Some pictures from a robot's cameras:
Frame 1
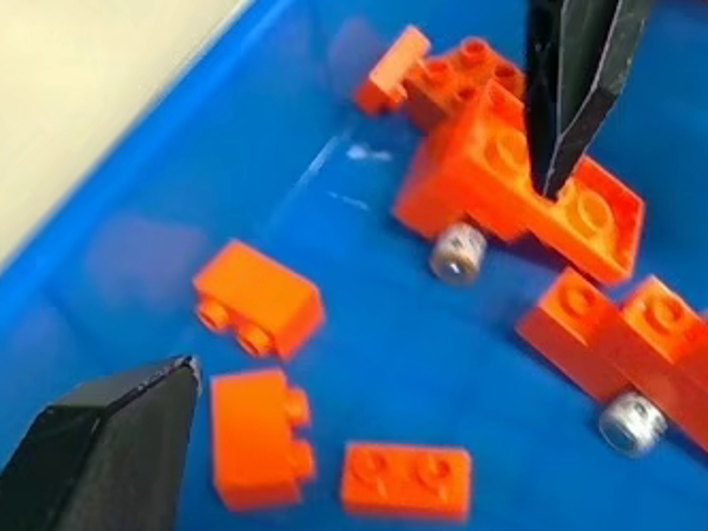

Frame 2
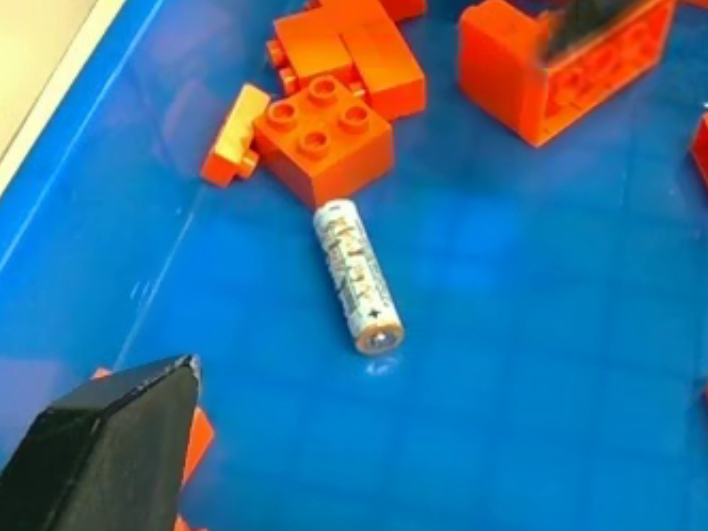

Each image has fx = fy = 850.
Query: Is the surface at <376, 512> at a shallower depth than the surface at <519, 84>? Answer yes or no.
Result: yes
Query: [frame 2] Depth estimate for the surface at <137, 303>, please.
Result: 0.233 meters
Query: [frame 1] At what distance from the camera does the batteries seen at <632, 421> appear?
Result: 0.194 meters
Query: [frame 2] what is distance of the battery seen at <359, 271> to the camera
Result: 0.223 meters
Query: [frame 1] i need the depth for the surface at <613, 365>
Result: 0.197 meters
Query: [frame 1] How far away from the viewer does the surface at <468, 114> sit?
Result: 0.229 meters
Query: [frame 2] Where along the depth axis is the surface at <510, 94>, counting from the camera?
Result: 0.258 meters
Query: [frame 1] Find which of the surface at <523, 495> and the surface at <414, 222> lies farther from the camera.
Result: the surface at <414, 222>
